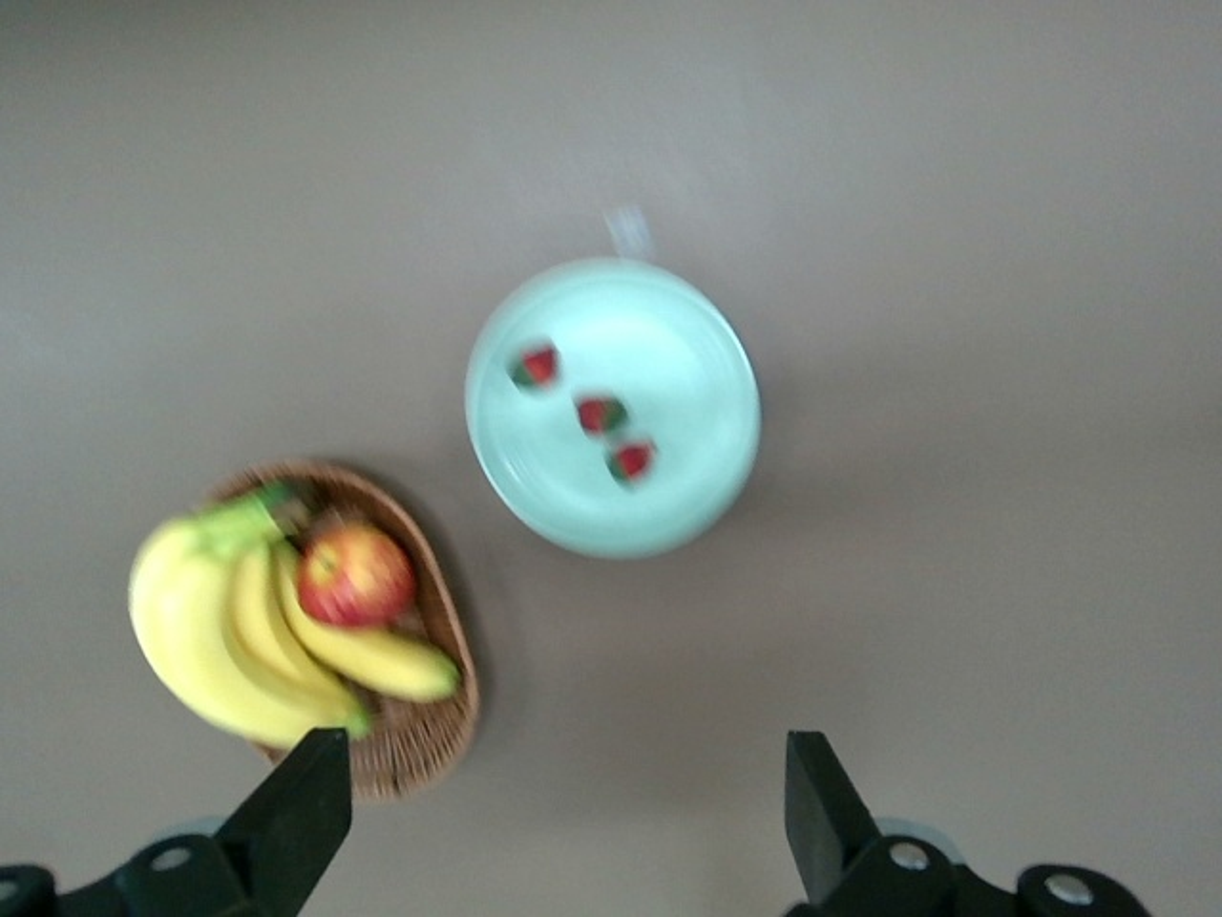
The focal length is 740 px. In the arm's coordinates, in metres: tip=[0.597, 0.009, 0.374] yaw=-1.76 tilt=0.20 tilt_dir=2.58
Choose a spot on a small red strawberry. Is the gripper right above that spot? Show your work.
Small red strawberry: at (600, 415)
Spot straight below the gripper: (641, 411)
Offset right in the image ≈ -0.027 m
Offset up in the image ≈ 0.001 m
Image right, in the arm's axes = (cos(yaw), sin(yaw)) = (cos(-1.76), sin(-1.76)) = (-0.188, -0.982)
Image up, in the arm's axes = (-sin(yaw), cos(yaw)) = (0.982, -0.188)
Move = offset right * image right + offset up * image up = -0.027 * (-0.188, -0.982) + 0.001 * (0.982, -0.188) = (0.006, 0.026) m
New position = tip + move = (0.597, 0.009) + (0.006, 0.026) = (0.603, 0.035) m
Length of the move = sqrt(0.006^2 + 0.026^2) = 0.027 m
Lined up (within 0.02 m)? 0.027 >= 0.02, so no
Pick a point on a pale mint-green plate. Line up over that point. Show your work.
Pale mint-green plate: at (634, 333)
Spot straight below the gripper: (641, 411)
Offset right in the image ≈ -0.003 m
Offset up in the image ≈ 0.054 m
Image right, in the arm's axes = (cos(yaw), sin(yaw)) = (cos(-1.76), sin(-1.76)) = (-0.188, -0.982)
Image up, in the arm's axes = (-sin(yaw), cos(yaw)) = (0.982, -0.188)
Move = offset right * image right + offset up * image up = -0.003 * (-0.188, -0.982) + 0.054 * (0.982, -0.188) = (0.054, -0.007) m
New position = tip + move = (0.597, 0.009) + (0.054, -0.007) = (0.651, 0.002) m
Length of the move = sqrt(0.054^2 + (-0.007)^2) = 0.054 m
Lined up before moving (within 0.02 m)? 0.054 >= 0.02, so no
